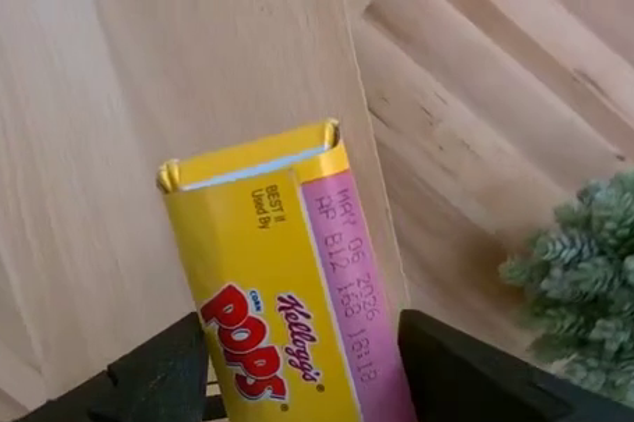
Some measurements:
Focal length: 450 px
[request] vertical offset of the yellow cereal box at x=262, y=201 from the tool axis in the gripper's frame in cm?
[reply] 3.5cm up
[request] To grab the yellow cereal box, do I steer left or right?
[reply] left
